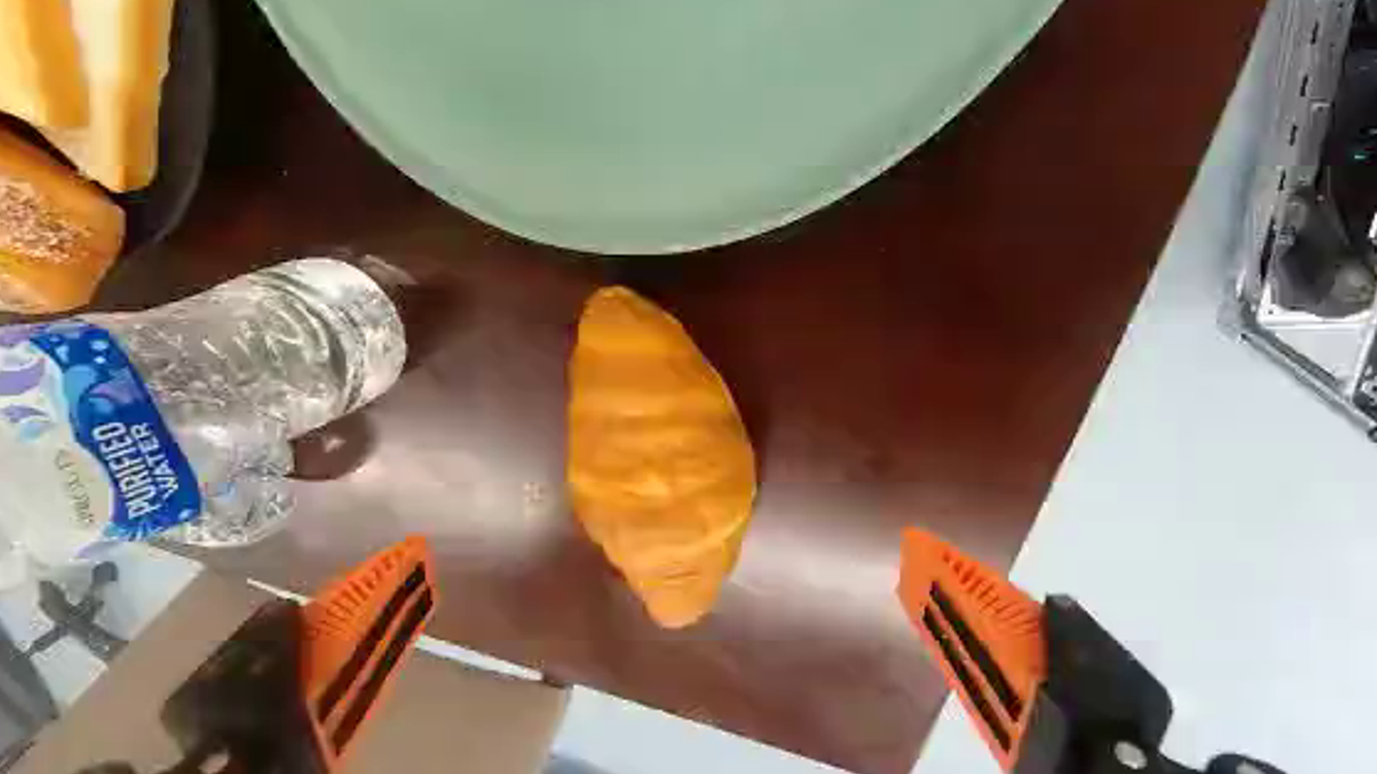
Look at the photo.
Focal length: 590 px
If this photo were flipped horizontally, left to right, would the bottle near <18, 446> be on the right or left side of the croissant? right
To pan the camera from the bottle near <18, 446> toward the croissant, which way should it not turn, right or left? left
